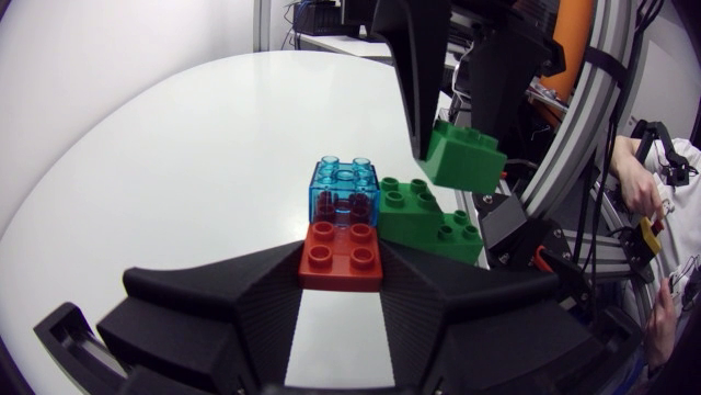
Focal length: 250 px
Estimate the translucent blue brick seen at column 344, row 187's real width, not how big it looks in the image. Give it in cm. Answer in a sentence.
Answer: It's about 3.1 cm across.
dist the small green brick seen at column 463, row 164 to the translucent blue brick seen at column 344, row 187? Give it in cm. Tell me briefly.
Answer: About 5.2 cm, straight-line.
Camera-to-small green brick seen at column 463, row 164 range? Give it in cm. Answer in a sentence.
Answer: The small green brick seen at column 463, row 164 sits about 8.8 cm away.
